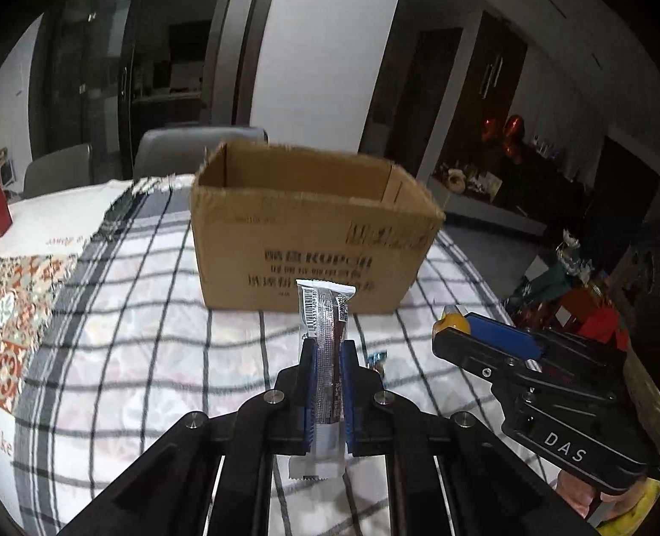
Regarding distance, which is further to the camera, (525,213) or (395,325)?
(525,213)

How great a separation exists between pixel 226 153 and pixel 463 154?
258.5cm

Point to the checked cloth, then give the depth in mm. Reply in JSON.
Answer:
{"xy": [132, 332], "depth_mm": 225}

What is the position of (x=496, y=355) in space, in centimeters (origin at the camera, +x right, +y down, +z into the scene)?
(8.3, 4.2, 10.5)

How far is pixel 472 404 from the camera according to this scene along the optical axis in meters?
0.242

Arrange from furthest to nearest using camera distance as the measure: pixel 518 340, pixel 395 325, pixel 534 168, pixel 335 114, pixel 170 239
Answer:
1. pixel 534 168
2. pixel 335 114
3. pixel 170 239
4. pixel 395 325
5. pixel 518 340

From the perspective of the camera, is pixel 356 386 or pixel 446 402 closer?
pixel 356 386

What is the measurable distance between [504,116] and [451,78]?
0.663 metres

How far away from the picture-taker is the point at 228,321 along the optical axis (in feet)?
0.890

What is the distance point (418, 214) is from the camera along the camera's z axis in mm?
223

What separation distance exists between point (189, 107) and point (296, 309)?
3269mm

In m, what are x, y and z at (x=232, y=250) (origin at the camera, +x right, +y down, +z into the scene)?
(-0.087, -0.016, 0.224)

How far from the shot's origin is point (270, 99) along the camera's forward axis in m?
1.070

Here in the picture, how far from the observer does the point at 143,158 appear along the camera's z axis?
0.513 m

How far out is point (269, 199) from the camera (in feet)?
0.640

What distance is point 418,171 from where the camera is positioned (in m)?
2.613

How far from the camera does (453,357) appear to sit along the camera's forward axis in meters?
0.125

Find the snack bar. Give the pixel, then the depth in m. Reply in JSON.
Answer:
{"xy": [325, 324], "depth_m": 0.138}

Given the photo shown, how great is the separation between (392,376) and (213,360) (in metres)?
0.189
